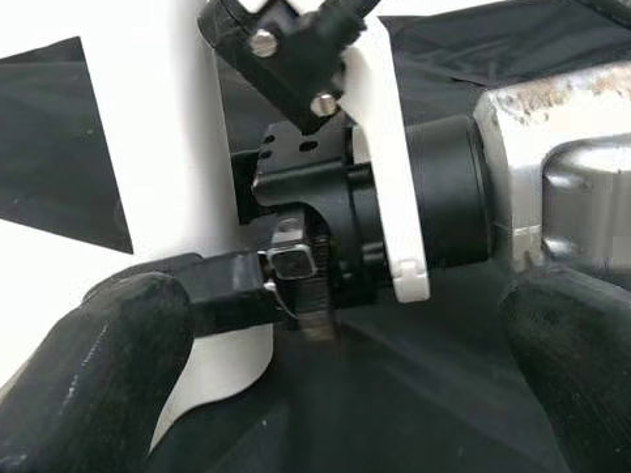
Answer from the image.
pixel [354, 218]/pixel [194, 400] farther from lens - pixel [194, 400]
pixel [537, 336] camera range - 9 centimetres
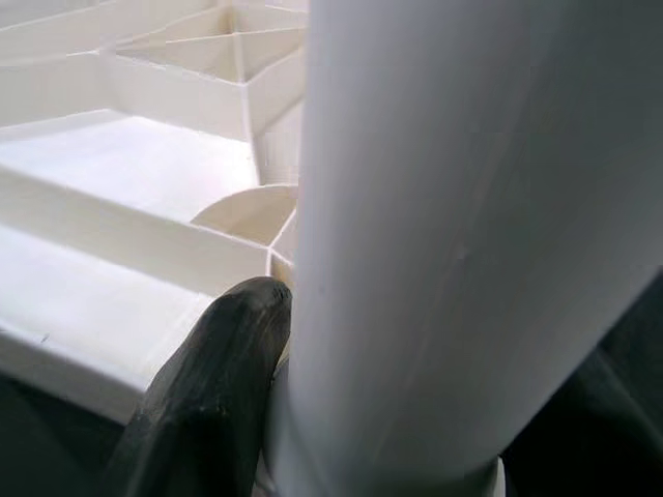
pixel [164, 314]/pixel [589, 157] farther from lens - pixel [164, 314]
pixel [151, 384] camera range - 6 centimetres
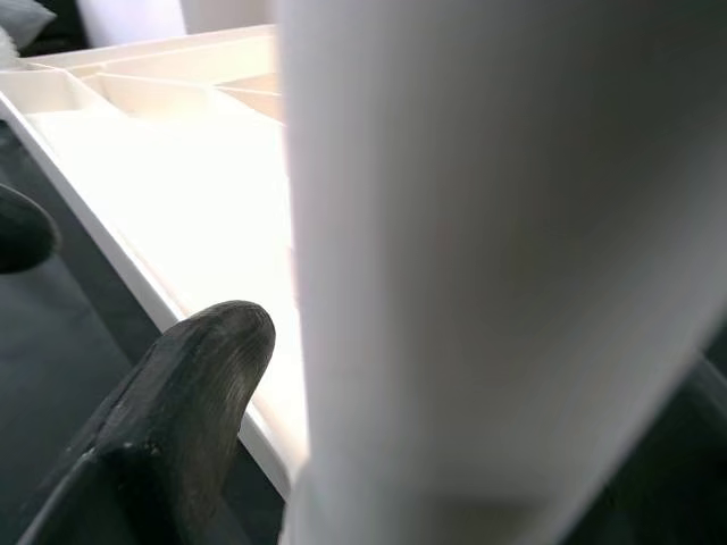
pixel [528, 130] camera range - 7 centimetres
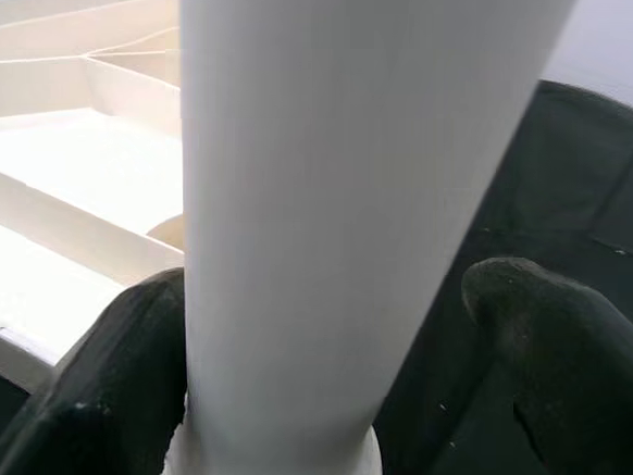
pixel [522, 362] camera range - 8 centimetres
